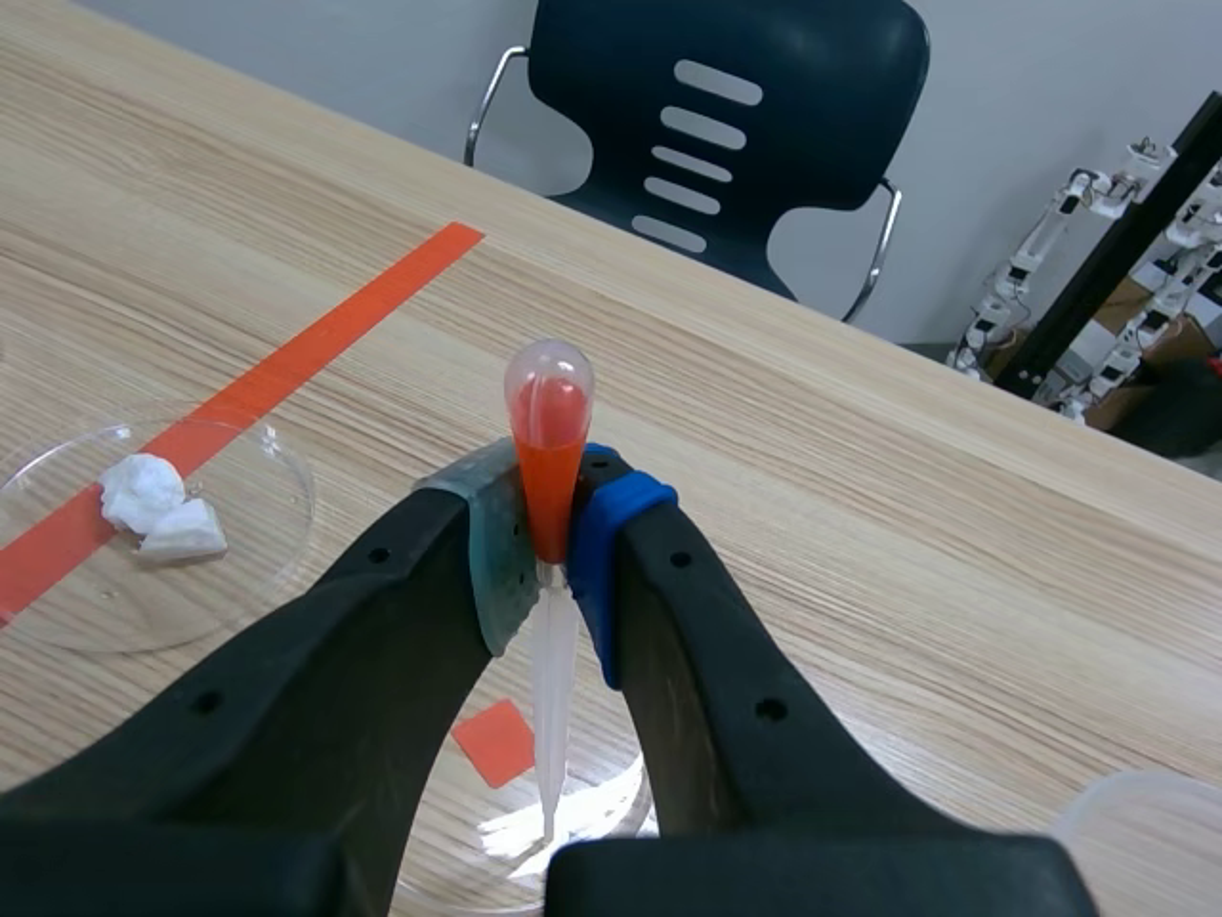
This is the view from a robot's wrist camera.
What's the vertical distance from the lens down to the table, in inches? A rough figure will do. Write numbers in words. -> Eight inches
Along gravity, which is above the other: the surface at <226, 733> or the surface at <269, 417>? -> The surface at <226, 733>
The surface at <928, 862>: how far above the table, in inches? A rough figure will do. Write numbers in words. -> Six inches
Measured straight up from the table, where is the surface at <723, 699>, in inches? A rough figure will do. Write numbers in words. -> Six inches
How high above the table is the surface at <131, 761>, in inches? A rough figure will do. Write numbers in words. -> Six inches
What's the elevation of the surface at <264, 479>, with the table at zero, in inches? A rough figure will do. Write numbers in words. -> Zero inches
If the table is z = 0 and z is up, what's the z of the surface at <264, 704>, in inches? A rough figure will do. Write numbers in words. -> Six inches
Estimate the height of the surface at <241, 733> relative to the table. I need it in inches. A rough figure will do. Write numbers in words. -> Six inches
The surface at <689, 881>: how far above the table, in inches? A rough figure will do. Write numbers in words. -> Six inches
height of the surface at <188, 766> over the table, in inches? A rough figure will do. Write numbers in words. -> Six inches
